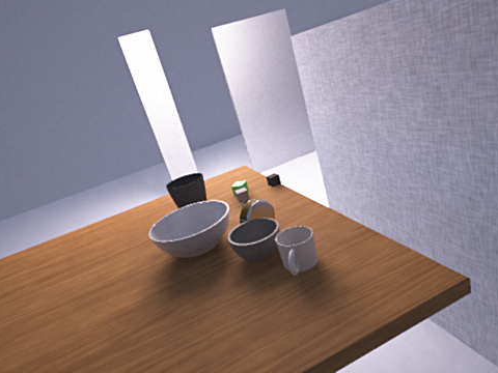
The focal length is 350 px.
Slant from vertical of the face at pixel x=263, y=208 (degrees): 1
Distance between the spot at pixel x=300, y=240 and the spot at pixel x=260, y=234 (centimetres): 10.9
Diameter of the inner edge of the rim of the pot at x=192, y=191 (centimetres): 11.8
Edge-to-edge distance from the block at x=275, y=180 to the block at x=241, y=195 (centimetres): 8.3
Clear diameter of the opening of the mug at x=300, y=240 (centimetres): 6.8
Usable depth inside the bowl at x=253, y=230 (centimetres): 5.3
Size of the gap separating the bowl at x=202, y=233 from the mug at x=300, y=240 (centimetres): 15.3
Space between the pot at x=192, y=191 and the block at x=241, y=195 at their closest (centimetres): 10.2
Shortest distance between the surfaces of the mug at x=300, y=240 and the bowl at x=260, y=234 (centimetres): 1.2
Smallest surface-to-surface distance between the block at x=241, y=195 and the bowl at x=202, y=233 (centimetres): 14.2
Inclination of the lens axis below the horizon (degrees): 19
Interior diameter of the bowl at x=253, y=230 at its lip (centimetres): 10.1
